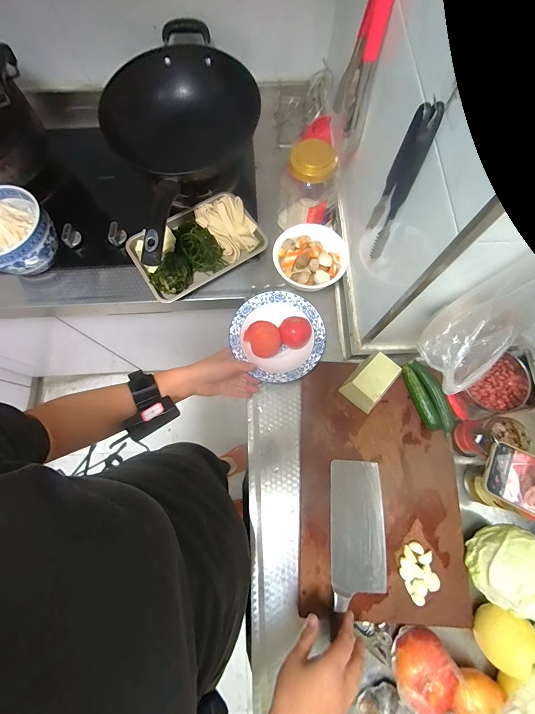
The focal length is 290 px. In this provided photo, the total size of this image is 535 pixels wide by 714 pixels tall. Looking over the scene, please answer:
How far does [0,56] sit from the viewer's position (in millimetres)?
481

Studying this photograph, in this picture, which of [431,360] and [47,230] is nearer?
[431,360]

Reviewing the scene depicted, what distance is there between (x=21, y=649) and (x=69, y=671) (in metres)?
0.032

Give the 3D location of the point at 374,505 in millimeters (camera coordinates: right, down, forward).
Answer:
(179, 248, 490)

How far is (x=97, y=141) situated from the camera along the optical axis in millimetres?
692

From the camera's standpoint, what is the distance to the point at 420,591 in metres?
0.451

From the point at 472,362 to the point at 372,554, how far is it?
14.10 inches

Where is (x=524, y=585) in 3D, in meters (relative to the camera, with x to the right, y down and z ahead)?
(0.347, 0.309, 0.397)

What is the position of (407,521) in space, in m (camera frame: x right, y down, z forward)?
(0.234, 0.273, 0.488)

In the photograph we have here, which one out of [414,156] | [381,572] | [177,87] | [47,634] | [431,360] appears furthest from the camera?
[177,87]

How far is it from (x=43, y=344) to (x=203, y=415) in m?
0.779

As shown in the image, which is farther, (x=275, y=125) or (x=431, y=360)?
(x=275, y=125)

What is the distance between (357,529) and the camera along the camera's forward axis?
1.578 ft

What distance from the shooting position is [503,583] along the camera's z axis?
1.349 ft

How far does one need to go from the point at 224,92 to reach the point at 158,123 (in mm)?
171

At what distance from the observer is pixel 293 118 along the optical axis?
76.9 cm

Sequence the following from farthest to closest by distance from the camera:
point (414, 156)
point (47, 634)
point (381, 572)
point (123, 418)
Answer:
point (381, 572)
point (123, 418)
point (414, 156)
point (47, 634)

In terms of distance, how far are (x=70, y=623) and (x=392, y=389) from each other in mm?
519

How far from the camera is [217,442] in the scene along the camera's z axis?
1.324 meters

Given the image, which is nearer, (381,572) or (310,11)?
(381,572)

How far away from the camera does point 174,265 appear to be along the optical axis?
0.579 m

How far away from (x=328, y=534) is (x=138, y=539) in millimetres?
345

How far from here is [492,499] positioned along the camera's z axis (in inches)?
18.84
